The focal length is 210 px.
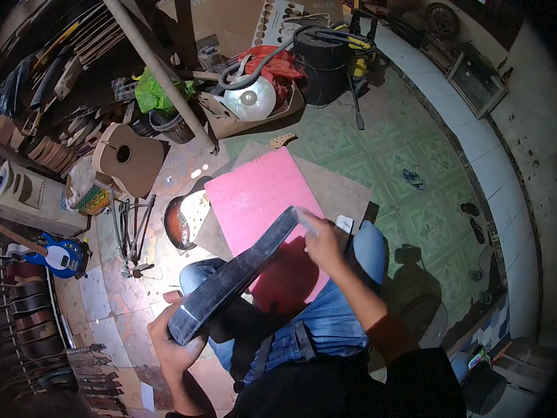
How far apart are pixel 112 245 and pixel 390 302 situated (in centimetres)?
180.9

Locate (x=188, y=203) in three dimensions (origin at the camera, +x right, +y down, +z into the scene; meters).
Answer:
(-0.503, -0.034, 1.126)

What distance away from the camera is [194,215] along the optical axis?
1.10 metres

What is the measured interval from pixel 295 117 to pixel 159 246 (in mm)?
1156

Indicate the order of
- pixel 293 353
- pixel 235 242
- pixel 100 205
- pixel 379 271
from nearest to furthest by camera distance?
1. pixel 293 353
2. pixel 379 271
3. pixel 235 242
4. pixel 100 205

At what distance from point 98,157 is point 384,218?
1554 millimetres

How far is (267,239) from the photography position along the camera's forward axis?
421 mm

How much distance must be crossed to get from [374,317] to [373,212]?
83.0 cm

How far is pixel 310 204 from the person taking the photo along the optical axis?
0.72 m

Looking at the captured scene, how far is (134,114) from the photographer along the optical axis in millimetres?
1083

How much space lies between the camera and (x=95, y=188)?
98.6cm

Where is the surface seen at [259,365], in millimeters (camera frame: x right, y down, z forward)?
(-38, 372, 409)

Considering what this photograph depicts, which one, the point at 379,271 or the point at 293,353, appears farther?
the point at 379,271

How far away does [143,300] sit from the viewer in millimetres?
1031

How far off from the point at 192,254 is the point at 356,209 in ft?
2.87

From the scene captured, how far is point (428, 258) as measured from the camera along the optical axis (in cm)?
102.2

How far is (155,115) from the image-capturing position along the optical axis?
3.656 feet

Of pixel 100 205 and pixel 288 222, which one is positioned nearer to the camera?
pixel 288 222

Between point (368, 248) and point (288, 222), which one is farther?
point (368, 248)

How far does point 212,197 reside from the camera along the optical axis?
737 mm

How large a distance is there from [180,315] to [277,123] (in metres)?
1.21

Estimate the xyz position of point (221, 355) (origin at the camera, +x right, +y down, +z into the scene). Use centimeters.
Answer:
(-15.0, 40.2, 47.0)

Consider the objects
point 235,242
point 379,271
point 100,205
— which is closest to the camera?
point 379,271
